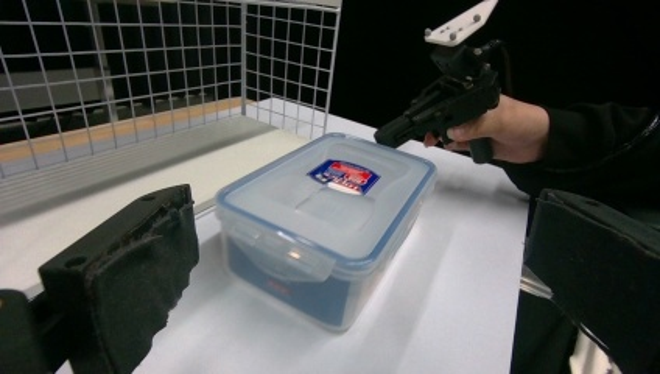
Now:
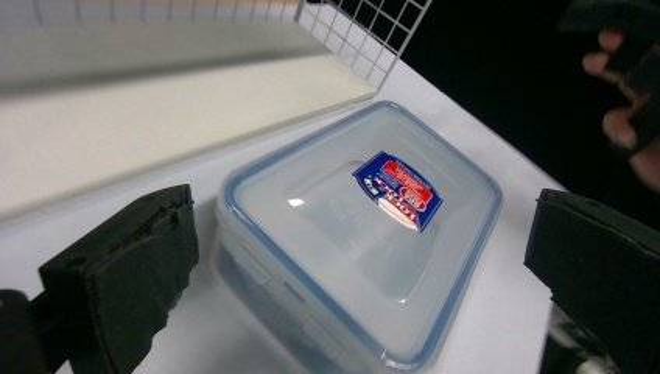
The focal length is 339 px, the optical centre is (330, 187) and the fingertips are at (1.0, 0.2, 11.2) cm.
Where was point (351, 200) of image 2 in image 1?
[307, 187]
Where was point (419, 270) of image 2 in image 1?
[365, 216]
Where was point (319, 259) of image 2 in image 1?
[289, 219]
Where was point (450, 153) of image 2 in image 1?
[384, 151]
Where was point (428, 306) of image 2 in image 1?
[376, 230]
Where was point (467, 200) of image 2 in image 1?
[403, 173]
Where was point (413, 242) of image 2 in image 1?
[358, 200]
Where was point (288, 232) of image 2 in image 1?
[265, 210]
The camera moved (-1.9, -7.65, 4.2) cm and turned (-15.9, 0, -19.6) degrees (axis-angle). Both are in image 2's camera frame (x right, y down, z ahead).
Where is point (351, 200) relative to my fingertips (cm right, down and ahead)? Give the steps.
Match in image 1: (307, 187)
Lens distortion: small
Without the rotation = (307, 187) rotated by (15.9, 0, 19.6) degrees = (324, 84)
Parallax in y = 84 - 200 = -116 px
Pixels from centre = 84 - 187 = -103 px
Depth = (focal length * move down - pixels from centre * move ahead) / parallax = (339 * (-7.65) - (-103) * 4.2) / (-116) = (-2593.35 - (-432.6)) / (-116) = -2160.75 / (-116) = 18.6 cm
Right of the camera = (x - centre x) * depth / focal length = (351 - 330) * 18.6 / 339 = 1.2 cm
Down from the camera = (y - centre y) * depth / focal length = (200 - 187) * 18.6 / 339 = 0.7 cm
From the fingertips = (right, down, depth) - fingertips = (1.2, 0.7, 18.6) - (1.0, 0.2, 11.2) = (0.2, 0.5, 7.4) cm
Is that point where the fingertips would close? no
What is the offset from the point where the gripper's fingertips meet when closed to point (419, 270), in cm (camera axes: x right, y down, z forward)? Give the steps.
Match in image 1: (365, 216)
Lens distortion: small
Without the rotation = (365, 216) rotated by (15.9, 0, 19.6) degrees = (370, 133)
Parallax in y = 133 - 270 = -137 px
Pixels from centre = 133 - 187 = -54 px
Depth = (focal length * move down - pixels from centre * move ahead) / parallax = (339 * (-7.65) - (-54) * 4.2) / (-137) = (-2593.35 - (-226.8)) / (-137) = -2366.55 / (-137) = 17.3 cm
Right of the camera = (x - centre x) * depth / focal length = (419 - 330) * 17.3 / 339 = 4.5 cm
Down from the camera = (y - centre y) * depth / focal length = (270 - 187) * 17.3 / 339 = 4.2 cm
From the fingertips = (right, down, depth) - fingertips = (4.5, 4.2, 17.3) - (1.0, 0.2, 11.2) = (3.5, 4.0, 6.1) cm
Is that point where the fingertips would close? no
